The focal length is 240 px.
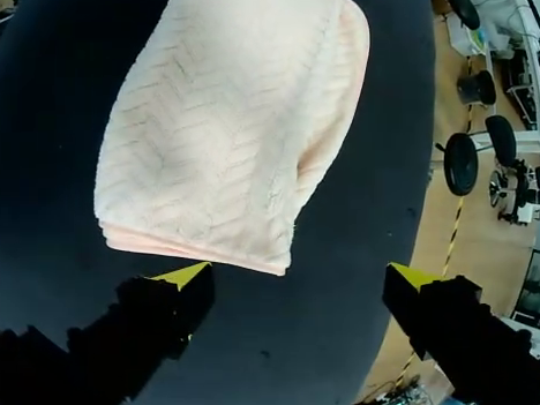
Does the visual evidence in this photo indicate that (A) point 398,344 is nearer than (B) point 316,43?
No

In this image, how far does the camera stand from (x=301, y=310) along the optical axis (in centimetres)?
27.1

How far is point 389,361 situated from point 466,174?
1.379m

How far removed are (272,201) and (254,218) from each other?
21 millimetres

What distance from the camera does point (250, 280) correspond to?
25.1 cm

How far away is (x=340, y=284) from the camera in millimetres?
280

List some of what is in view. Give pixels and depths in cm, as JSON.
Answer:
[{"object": "towel", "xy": [233, 97], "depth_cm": 19.7}]

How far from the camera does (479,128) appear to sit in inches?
49.88

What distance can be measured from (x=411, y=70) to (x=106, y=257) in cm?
45.3

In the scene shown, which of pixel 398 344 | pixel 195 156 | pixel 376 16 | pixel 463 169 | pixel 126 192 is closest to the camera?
pixel 126 192

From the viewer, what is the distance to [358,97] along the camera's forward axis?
0.248 m

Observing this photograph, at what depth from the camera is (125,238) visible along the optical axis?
171 millimetres

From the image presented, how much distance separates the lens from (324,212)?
10.30 inches

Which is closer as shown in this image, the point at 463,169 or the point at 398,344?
the point at 463,169

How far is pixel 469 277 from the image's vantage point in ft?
4.828

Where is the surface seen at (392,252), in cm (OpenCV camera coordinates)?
(16.4, 7.0, 29.5)

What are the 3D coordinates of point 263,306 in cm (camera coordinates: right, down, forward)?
(-1.0, 11.7, 25.8)

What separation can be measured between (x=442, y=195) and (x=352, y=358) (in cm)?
137.8
